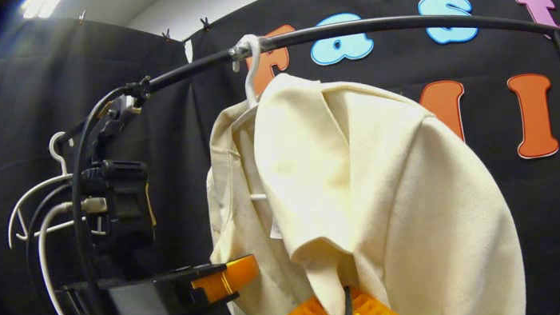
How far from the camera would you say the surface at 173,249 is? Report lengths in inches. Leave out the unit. 45.4
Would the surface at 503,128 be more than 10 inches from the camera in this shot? yep
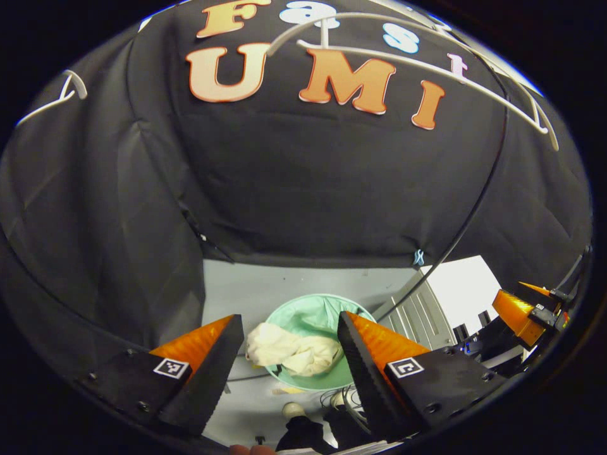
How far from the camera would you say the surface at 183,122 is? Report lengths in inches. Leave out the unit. 21.9
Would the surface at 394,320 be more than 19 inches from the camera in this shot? yep
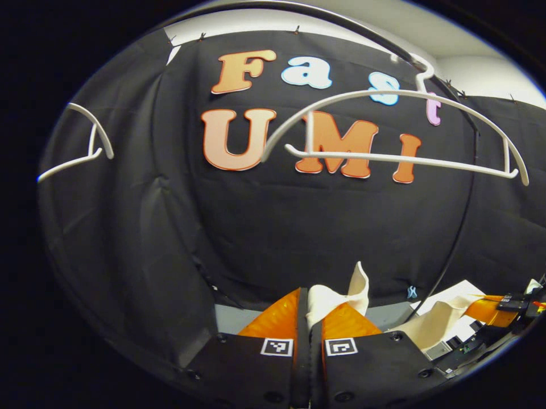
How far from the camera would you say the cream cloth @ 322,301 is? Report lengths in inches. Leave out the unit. 4.2
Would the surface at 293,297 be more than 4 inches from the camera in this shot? yep
